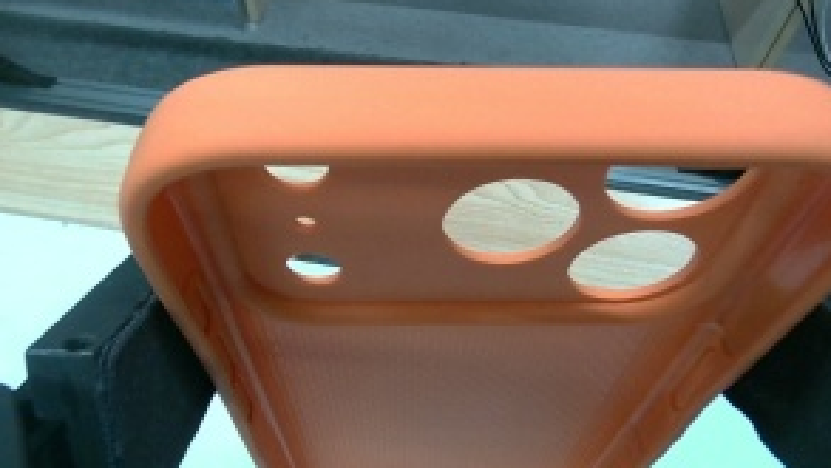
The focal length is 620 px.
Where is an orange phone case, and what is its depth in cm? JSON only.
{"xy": [503, 304], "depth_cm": 8.2}
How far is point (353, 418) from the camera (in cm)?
10.9
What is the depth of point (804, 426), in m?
0.076
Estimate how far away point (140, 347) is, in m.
0.070
